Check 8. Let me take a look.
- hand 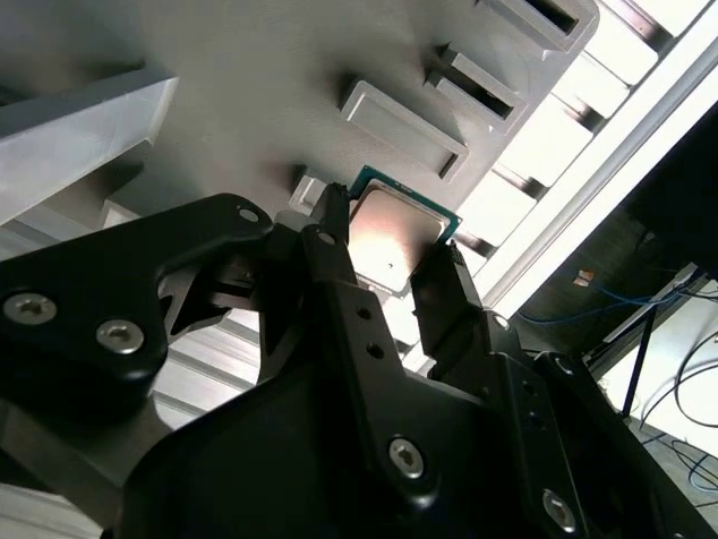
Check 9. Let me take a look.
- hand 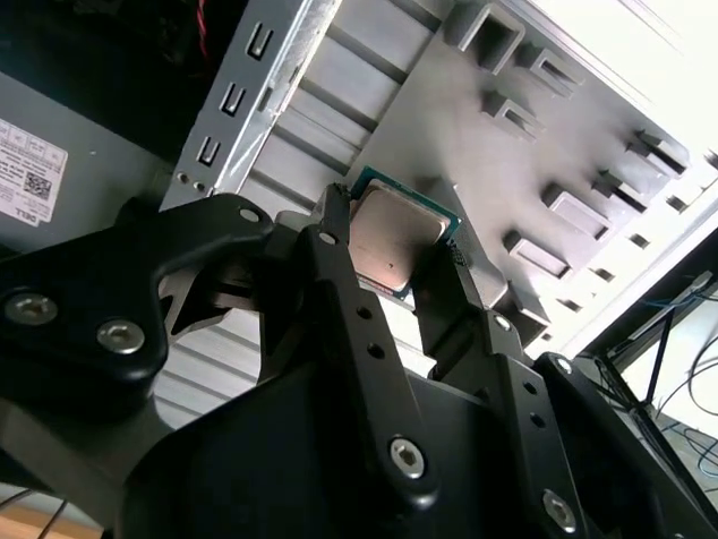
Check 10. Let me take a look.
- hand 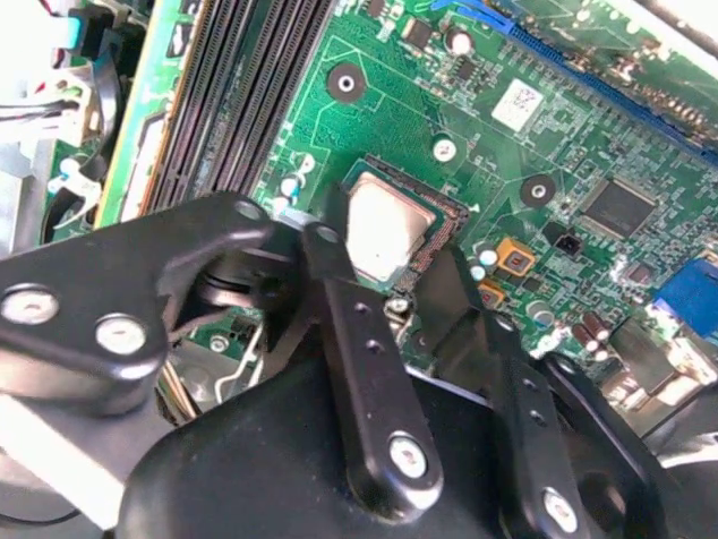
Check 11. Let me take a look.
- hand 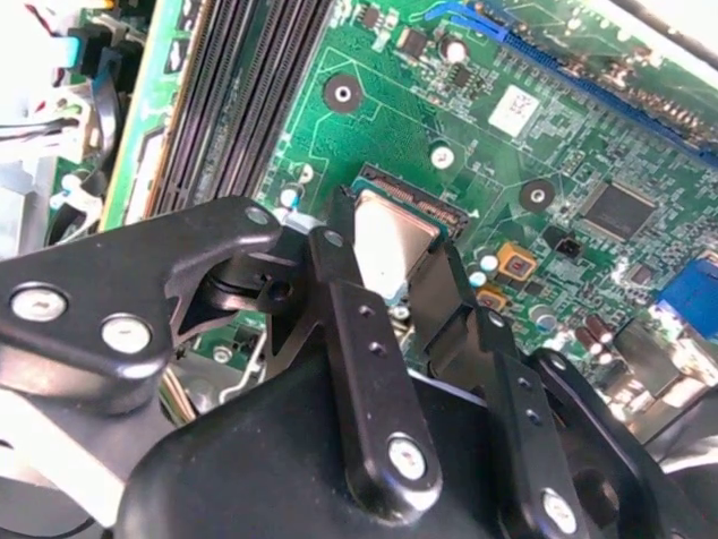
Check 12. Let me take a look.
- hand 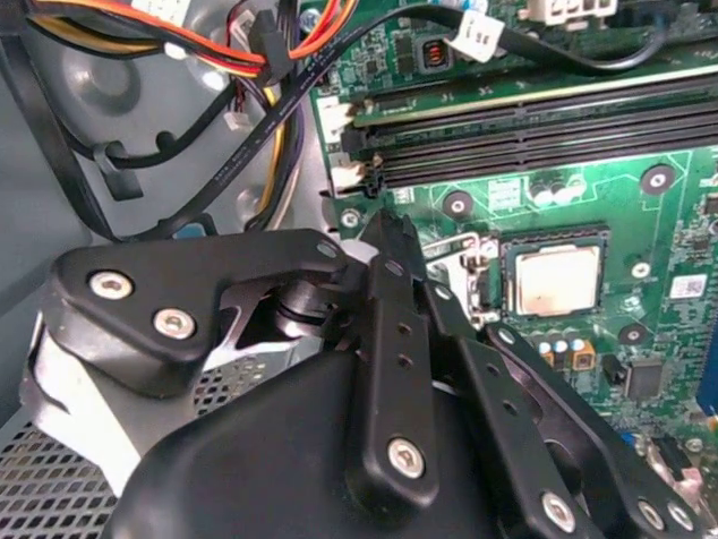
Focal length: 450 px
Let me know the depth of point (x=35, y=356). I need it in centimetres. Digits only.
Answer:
7.3
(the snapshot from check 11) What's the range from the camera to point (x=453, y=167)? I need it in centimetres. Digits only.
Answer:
15.3
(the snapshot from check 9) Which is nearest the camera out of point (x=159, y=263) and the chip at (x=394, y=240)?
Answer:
point (x=159, y=263)
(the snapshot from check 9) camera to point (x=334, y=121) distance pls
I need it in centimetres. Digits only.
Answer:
33.2
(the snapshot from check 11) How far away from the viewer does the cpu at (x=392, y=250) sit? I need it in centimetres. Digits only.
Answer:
15.1
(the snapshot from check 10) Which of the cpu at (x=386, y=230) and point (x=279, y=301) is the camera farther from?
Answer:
cpu at (x=386, y=230)
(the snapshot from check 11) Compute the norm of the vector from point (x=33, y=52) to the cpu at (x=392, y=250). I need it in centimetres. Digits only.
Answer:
11.1
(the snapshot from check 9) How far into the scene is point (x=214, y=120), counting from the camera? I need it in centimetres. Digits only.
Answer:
16.3
